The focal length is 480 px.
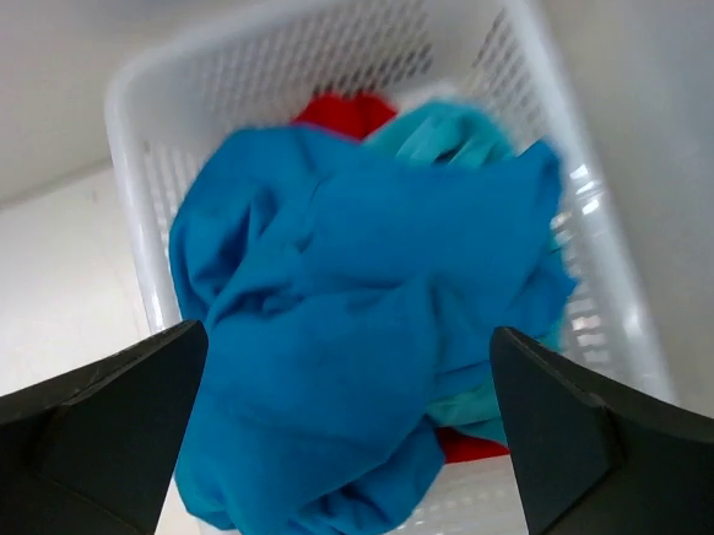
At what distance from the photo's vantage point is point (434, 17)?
1.139ft

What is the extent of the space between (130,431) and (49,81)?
1.025 ft

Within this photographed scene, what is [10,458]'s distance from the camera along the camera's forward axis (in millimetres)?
69

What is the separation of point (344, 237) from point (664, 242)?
240 millimetres

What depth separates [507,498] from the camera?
0.30m

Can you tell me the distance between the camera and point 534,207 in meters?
0.26

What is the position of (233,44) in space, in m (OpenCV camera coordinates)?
(-0.081, -0.147, 0.322)

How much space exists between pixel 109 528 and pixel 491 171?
23.7 centimetres

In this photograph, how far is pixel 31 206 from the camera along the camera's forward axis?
0.42 meters

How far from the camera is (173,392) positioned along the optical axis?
0.414ft

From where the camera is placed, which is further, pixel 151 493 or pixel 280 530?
pixel 280 530

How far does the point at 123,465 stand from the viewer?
0.10m

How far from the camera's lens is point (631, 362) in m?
0.24

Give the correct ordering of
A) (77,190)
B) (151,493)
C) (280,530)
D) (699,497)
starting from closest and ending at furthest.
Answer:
(699,497) → (151,493) → (280,530) → (77,190)

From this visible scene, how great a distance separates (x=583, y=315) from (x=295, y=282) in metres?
0.17

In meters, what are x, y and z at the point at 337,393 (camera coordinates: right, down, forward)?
(-0.009, 0.060, 0.226)

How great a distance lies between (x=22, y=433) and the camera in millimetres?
72

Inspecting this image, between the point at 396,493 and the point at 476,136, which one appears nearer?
the point at 396,493

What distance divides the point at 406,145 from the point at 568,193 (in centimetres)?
9.9

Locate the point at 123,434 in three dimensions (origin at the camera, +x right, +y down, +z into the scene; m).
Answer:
(-0.049, 0.035, 0.100)

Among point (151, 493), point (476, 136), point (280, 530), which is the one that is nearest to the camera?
point (151, 493)

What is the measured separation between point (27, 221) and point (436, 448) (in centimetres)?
39.0

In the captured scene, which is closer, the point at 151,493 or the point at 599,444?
the point at 599,444
